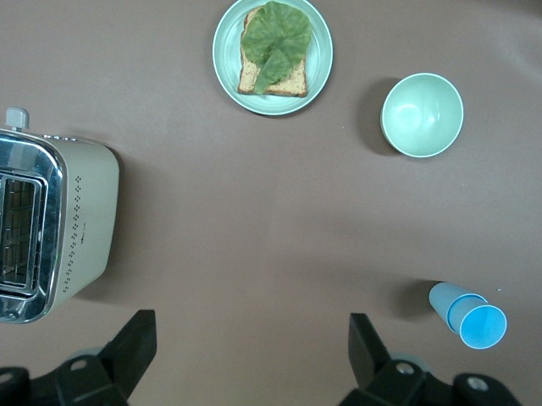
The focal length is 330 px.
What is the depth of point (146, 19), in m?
0.55
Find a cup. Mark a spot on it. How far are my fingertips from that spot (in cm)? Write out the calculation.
Where the fingertips would meet: at (253, 330), depth: about 16.4 cm
Cup: at (478, 321), depth: about 54.0 cm
Ahead = object depth - fingertip depth = 54.0 - 16.4 = 37.6 cm
Right of the fingertips: about 35.1 cm
Down from the fingertips: about 12.9 cm
Straight-line distance = sqrt(ahead^2 + right^2 + down^2) = sqrt(37.6^2 + 35.1^2 + 12.9^2) = 53.0 cm
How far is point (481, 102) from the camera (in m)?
0.59
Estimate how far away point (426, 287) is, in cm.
63.0
